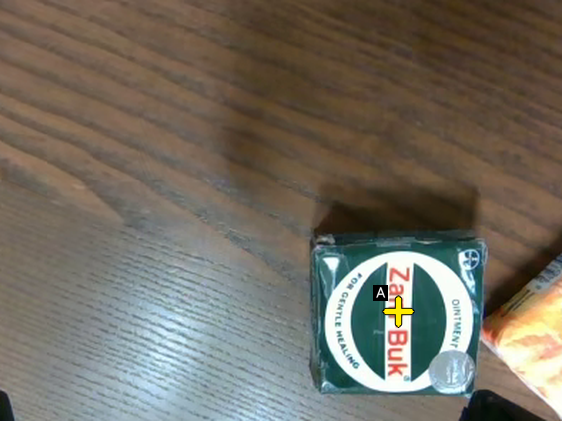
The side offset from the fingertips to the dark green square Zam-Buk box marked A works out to 63 millimeters right.
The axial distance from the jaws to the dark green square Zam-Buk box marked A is 76 millimeters.
